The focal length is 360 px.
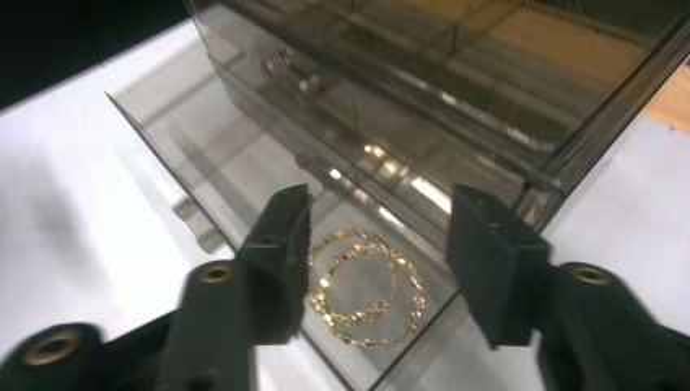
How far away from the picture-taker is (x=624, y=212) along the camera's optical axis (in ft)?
0.639

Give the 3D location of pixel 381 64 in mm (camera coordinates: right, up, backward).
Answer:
(13, 47, -128)

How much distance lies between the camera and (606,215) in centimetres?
19.5

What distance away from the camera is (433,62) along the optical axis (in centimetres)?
16.7

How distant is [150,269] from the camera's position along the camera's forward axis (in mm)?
212

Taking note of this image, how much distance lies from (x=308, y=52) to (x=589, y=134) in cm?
10.5

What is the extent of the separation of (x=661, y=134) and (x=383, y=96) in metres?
0.209

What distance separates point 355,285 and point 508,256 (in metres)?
0.130

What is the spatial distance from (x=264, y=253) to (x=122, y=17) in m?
0.448

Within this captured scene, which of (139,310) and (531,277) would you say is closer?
(531,277)

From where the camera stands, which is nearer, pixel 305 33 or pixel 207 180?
pixel 305 33

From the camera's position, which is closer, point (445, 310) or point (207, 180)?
point (445, 310)

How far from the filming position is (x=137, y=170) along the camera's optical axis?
0.260 metres

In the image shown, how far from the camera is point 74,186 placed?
0.258 m

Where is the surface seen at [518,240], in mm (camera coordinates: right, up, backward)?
(35, -9, -70)

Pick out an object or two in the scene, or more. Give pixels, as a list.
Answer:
- gold chain (366,289)

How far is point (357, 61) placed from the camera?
13.1cm

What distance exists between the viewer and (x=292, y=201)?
93mm
